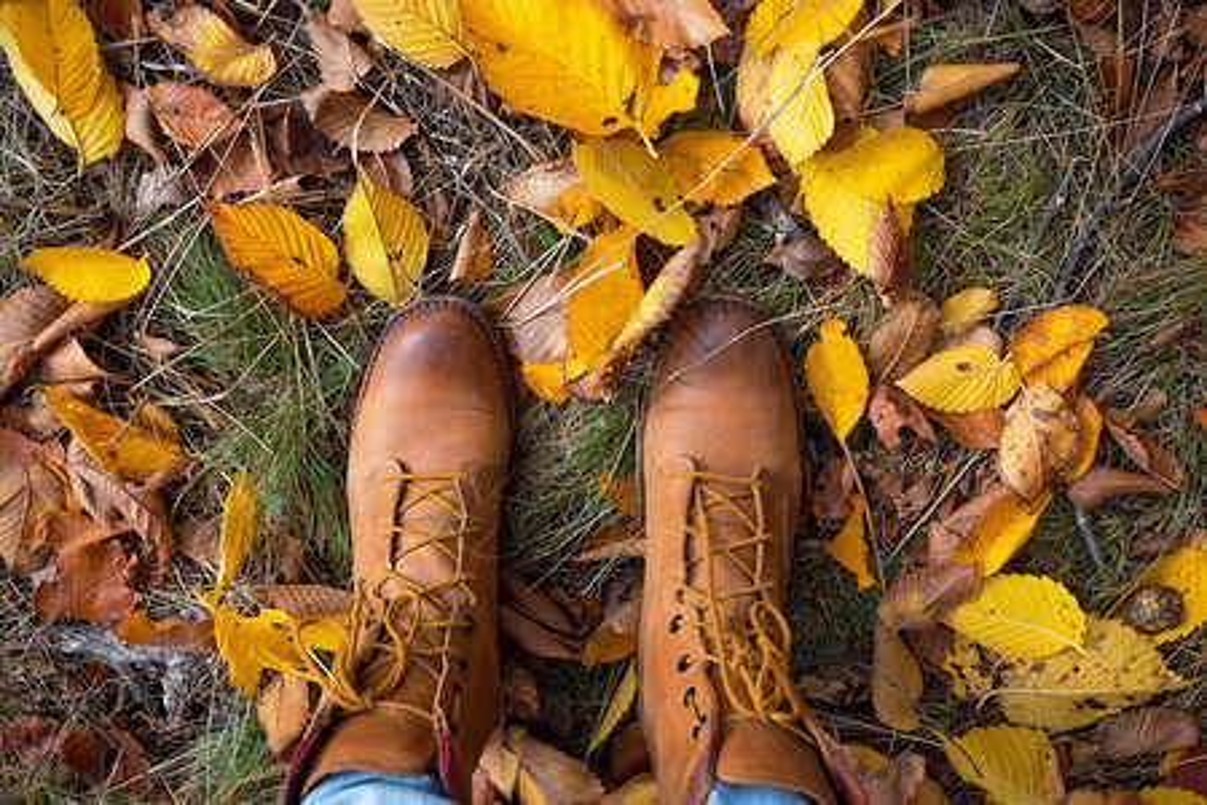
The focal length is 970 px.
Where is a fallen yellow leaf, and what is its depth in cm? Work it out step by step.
Position in the image: (602, 296)
Edge pixels: (586, 363), (620, 226)
Span in pixels = √((620 − 586)² + (363 − 226)²) = 141 px
Real span ≈ 8.3 cm
Distance from the camera = focal length × real span / span in pixels = 970 × 8.3 / 141 = 57.1 cm
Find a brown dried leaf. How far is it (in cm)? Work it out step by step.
Position in the image: (124, 505)
Edge pixels: (68, 449), (170, 551)
Span in pixels = √((170 − 68)² + (551 − 449)²) = 144 px
Real span ≈ 9.2 cm
Distance from the camera = focal length × real span / span in pixels = 970 × 9.2 / 144 = 62.0 cm
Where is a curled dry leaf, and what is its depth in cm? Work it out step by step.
Position in the image: (658, 304)
Edge pixels: (604, 379), (704, 245)
Span in pixels = √((704 − 604)² + (379 − 245)²) = 167 px
Real span ≈ 9.6 cm
Distance from the camera = focal length × real span / span in pixels = 970 × 9.6 / 167 = 55.8 cm
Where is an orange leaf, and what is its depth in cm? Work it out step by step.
Position in the image: (282, 256)
Edge pixels: (205, 202), (341, 301)
Span in pixels = √((341 − 205)² + (301 − 202)²) = 168 px
Real span ≈ 10.2 cm
Distance from the camera = focal length × real span / span in pixels = 970 × 10.2 / 168 = 58.9 cm
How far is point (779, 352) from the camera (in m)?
0.61
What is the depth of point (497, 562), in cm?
63.1
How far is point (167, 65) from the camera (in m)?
0.60
